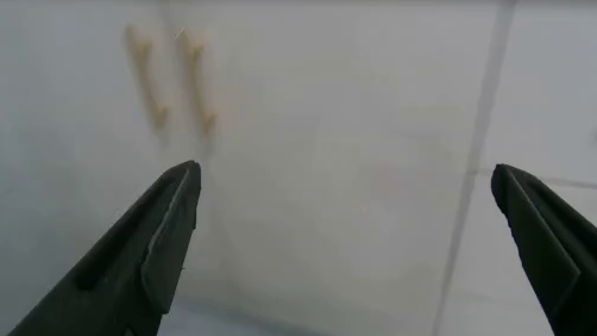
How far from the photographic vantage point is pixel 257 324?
89.8 centimetres

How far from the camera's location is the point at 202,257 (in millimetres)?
821

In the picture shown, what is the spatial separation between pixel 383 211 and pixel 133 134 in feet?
1.399

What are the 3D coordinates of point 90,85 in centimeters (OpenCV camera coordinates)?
(-31.8, -12.7, 62.0)

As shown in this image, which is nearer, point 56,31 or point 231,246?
point 56,31

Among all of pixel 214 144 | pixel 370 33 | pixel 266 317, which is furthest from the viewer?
pixel 266 317

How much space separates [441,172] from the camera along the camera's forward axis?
51.6 centimetres

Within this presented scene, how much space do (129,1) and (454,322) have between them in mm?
721

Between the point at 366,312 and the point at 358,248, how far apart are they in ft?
0.620

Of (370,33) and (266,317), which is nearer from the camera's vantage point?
(370,33)

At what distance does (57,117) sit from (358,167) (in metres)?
0.522

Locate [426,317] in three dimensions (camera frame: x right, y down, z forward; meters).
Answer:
(0.241, 0.280, 0.706)

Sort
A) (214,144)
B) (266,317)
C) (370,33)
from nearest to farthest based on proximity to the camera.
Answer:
(370,33), (214,144), (266,317)

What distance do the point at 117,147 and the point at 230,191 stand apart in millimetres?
211

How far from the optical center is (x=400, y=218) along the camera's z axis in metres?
0.589

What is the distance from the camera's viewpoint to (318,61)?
0.484 meters

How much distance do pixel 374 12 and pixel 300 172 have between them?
259mm

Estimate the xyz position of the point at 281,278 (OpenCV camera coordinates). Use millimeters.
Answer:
(-34, 225, 791)

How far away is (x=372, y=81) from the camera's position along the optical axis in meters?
0.475

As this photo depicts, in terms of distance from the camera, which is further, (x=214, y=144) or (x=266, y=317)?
(x=266, y=317)

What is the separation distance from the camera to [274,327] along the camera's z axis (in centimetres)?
89.1

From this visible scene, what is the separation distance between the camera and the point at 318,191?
61.5 cm

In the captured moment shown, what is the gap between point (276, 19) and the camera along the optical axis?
0.468 metres
